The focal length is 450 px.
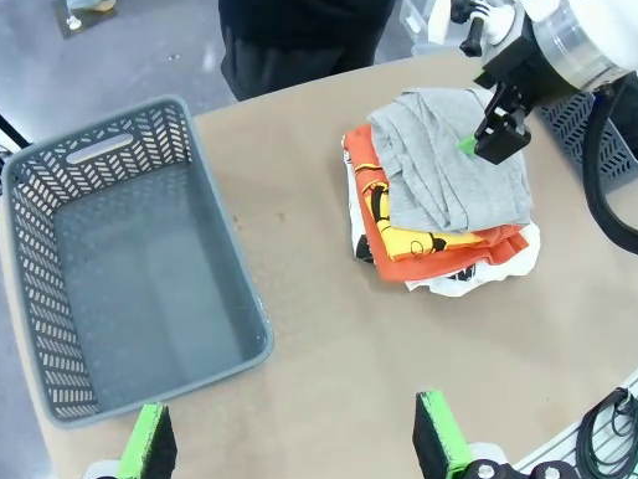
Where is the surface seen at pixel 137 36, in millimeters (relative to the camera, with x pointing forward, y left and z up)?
(1754, 795, 921)

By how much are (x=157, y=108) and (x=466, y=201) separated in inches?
13.68

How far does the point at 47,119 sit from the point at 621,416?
6.767 feet

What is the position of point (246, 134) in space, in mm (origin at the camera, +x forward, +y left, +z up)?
(595, 97, 143)

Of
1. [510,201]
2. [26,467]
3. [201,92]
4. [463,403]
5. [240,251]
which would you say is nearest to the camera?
[240,251]

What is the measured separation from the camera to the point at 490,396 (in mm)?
503

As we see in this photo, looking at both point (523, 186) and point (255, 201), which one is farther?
point (255, 201)

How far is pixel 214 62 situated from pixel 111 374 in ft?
5.108

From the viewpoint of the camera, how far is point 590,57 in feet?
0.887

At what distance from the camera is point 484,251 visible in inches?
19.03

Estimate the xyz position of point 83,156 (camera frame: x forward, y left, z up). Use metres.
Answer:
(0.469, 0.273, 0.100)

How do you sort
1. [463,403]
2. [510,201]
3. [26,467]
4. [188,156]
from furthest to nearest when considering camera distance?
[26,467] > [188,156] > [463,403] > [510,201]

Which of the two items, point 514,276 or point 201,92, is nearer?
point 514,276

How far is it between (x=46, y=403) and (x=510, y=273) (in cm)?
54.0

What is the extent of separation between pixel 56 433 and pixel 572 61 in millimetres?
635

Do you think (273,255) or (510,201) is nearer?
(510,201)

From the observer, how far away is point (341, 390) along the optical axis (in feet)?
1.602

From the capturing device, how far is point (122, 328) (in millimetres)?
481

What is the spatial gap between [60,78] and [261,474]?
186.5cm

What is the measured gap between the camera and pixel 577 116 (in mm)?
589

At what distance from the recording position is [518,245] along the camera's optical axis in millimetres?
508

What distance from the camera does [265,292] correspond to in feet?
1.705

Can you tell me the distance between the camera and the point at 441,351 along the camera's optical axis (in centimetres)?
51.7
